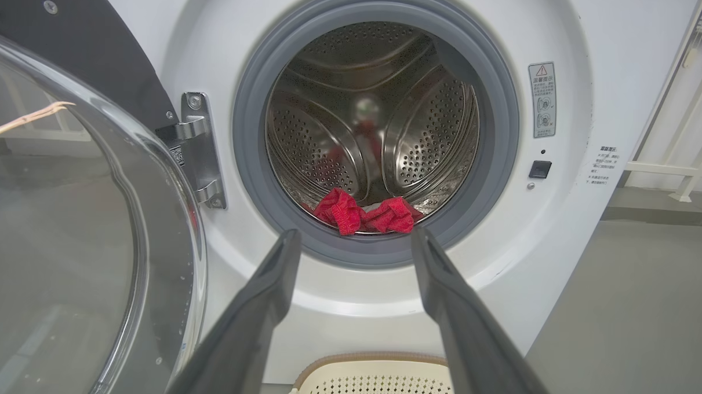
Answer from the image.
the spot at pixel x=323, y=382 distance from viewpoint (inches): 18
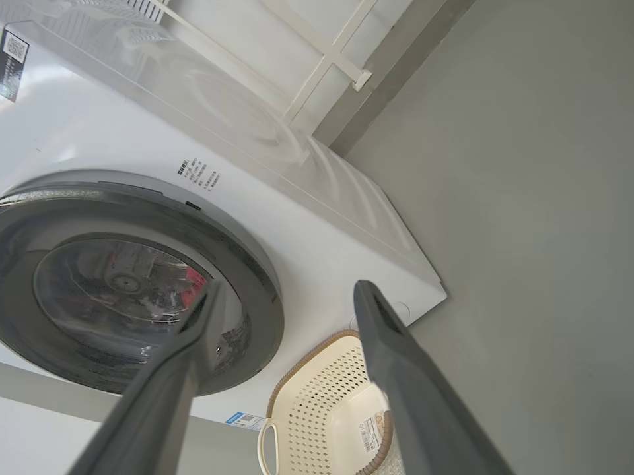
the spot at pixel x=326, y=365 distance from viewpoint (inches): 25
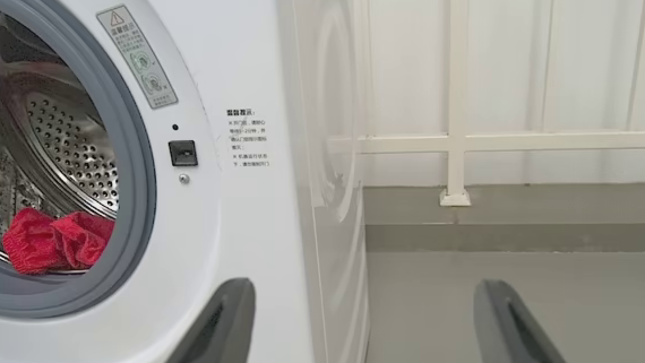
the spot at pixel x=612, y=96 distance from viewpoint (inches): 54
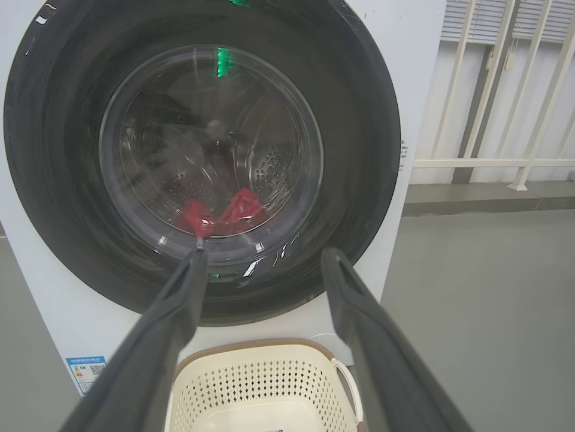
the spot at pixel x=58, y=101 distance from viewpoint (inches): 12
